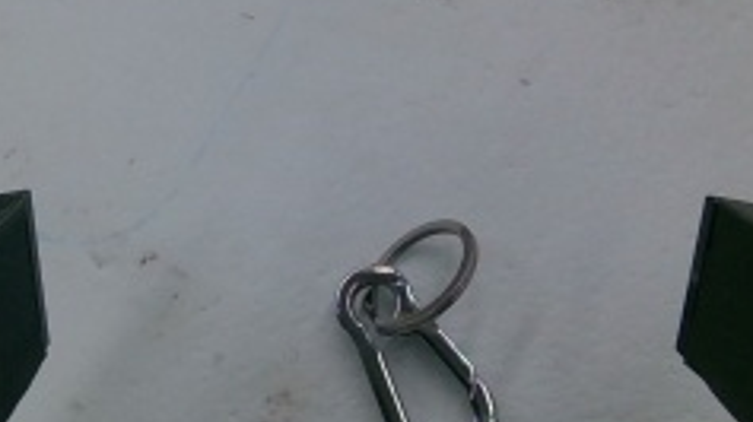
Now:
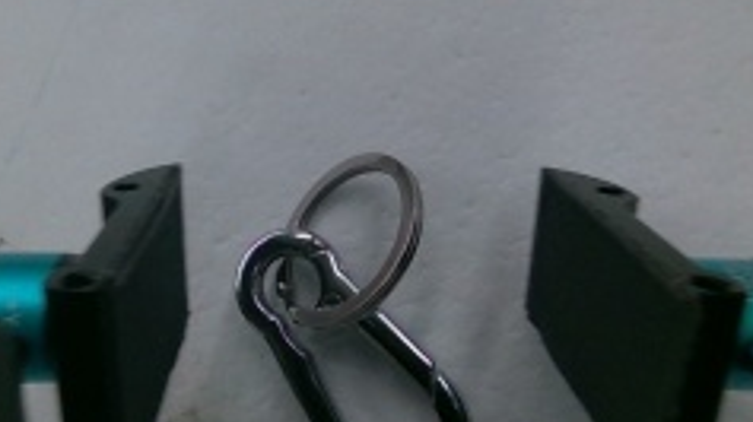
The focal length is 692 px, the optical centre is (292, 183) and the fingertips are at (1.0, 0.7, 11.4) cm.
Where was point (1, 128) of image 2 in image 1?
[165, 178]
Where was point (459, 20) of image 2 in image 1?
[512, 142]
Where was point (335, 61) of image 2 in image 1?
[421, 158]
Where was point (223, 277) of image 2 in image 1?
[322, 299]
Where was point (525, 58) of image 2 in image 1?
[558, 173]
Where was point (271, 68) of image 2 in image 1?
[374, 158]
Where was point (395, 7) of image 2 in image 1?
[467, 128]
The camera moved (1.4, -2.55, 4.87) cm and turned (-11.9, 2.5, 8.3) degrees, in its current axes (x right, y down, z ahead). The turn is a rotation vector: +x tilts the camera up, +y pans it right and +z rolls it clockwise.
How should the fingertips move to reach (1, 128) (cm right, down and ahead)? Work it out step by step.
Match in image 1: (165, 178)
Lens distortion: small
Without the rotation = (165, 178) rotated by (11.9, -2.5, -8.3) degrees = (121, 53)
Shift in x = 121 - 1 = 120 px
Pixels from centre = 121 - 292 = -171 px
Depth = (focal length · move right - pixels from centre · move ahead) / shift = (692 · 1.4 - (-171) · 4.87) / 120 = (968.8 - (-832.77)) / 120 = 1801.57 / 120 = 15.0 cm
Right of the camera = (x - centre x) · depth / focal length = (1 - 292) · 15.0 / 692 = -6.3 cm
Down from the camera = (y - centre y) · depth / focal length = (128 - 183) · 15.0 / 692 = -1.2 cm
Offset = (right, down, depth) - fingertips = (-6.3, -1.2, 15.0) - (1.0, 0.7, 11.4) = (-7.3, -1.9, 3.6) cm
If I closed now, would that point be between the fingertips? no
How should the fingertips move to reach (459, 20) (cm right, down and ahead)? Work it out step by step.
Match in image 1: (512, 142)
Lens distortion: small
Without the rotation = (512, 142) rotated by (11.9, -2.5, -8.3) degrees = (468, -35)
Shift in y = -35 - 20 = -55 px
Pixels from centre = -35 - 183 = -218 px
Depth = (focal length · move down - pixels from centre · move ahead) / shift = (692 · (-2.55) - (-218) · 4.87) / (-55) = (-1764.6 - (-1061.66)) / (-55) = -702.94 / (-55) = 12.8 cm
Right of the camera = (x - centre x) · depth / focal length = (459 - 292) · 12.8 / 692 = 3.1 cm
Down from the camera = (y - centre y) · depth / focal length = (20 - 183) · 12.8 / 692 = -3.0 cm
Offset = (right, down, depth) - fingertips = (3.1, -3.0, 12.8) - (1.0, 0.7, 11.4) = (2.1, -3.7, 1.4) cm
If I closed now, would that point be between the fingertips? no
